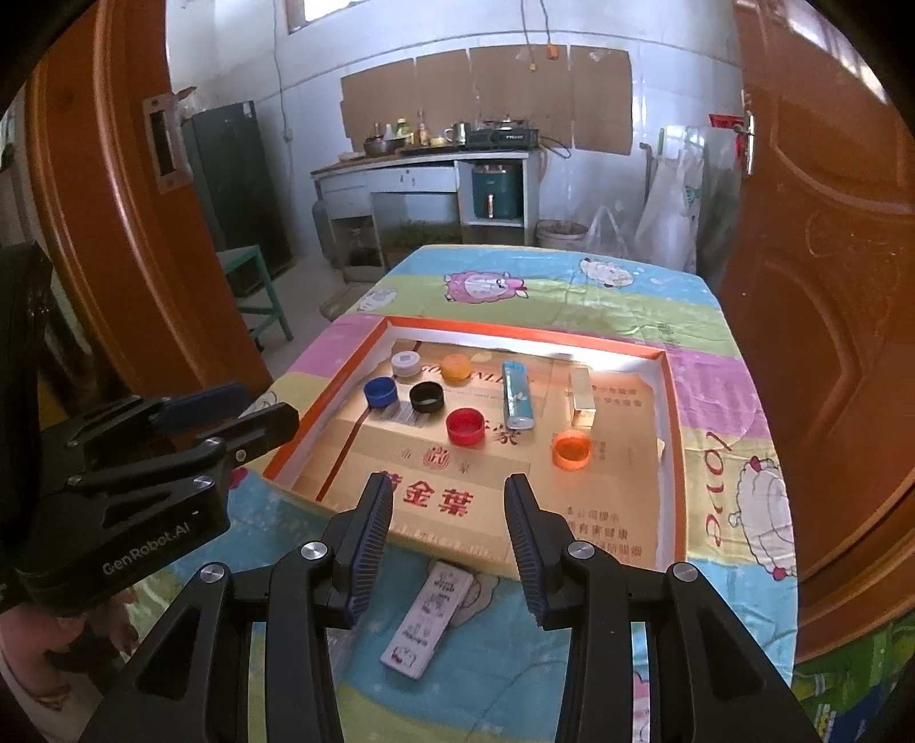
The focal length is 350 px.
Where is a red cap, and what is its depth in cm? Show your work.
Location: (465, 424)
Edge pixels: (446, 426), (484, 426)
Size in pixels = 484 − 446 = 38 px
True size ≈ 3.1 cm
Depth = focal length × true size / size in pixels = 350 × 3.1 / 38 = 28.6 cm
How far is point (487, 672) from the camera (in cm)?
15.4
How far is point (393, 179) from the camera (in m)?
1.527
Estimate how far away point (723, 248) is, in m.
1.047
